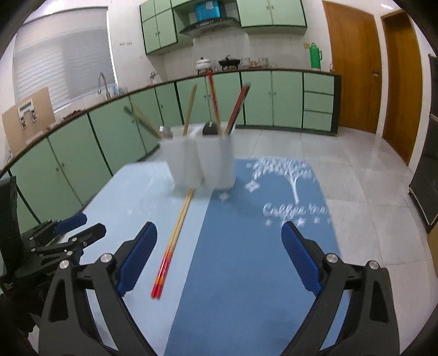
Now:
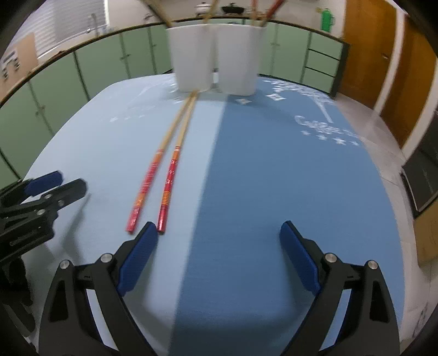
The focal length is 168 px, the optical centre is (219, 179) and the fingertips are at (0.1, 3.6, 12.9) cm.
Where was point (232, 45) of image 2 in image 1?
[209, 154]
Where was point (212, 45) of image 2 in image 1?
[195, 154]
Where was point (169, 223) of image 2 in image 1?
[163, 293]
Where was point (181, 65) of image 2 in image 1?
[175, 169]
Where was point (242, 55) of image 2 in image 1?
[218, 160]
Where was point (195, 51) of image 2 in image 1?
[182, 159]
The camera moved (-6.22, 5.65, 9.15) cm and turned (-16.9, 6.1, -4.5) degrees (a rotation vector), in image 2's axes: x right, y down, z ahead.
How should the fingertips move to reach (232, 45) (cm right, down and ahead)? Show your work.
In image 1: (209, 154)
Lens distortion: too large to triangulate
Estimated depth ~ 18.2 cm
Right of the camera ~ 1.9 cm
Down from the camera ~ -19.0 cm
From the fingertips = (right, down, depth) - fingertips = (1.9, -19.0, 18.2) - (0.1, 3.6, 12.9) = (1.8, -22.6, 5.3) cm
Between the fingers? no
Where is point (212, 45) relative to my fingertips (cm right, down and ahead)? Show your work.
In image 1: (195, 154)
Lens distortion: too large to triangulate
Estimated depth ~ 19.2 cm
Right of the camera ~ -1.0 cm
Down from the camera ~ -19.8 cm
From the fingertips = (right, down, depth) - fingertips = (-1.0, -19.8, 19.2) - (0.1, 3.6, 12.9) = (-1.1, -23.4, 6.3) cm
Between the fingers? no
